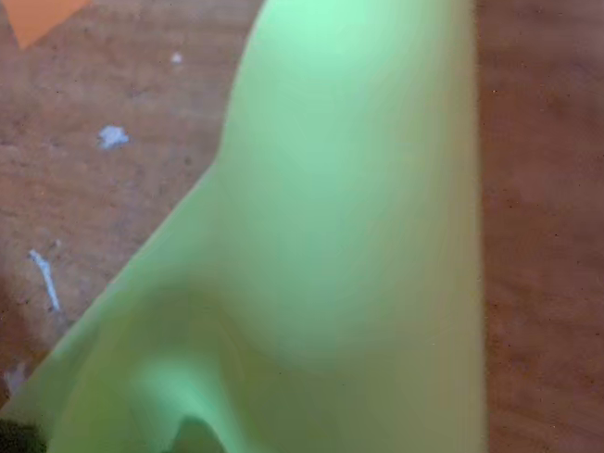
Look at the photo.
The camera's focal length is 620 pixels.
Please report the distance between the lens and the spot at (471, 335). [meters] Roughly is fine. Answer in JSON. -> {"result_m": 0.09}
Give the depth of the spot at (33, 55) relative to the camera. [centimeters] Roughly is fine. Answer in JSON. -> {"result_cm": 10}
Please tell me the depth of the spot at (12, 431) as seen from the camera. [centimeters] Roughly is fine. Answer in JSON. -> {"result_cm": 10}
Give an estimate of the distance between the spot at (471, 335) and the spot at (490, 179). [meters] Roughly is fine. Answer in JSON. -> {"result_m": 0.02}
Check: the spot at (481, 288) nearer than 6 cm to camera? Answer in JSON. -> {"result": false}
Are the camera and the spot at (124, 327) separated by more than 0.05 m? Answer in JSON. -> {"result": true}
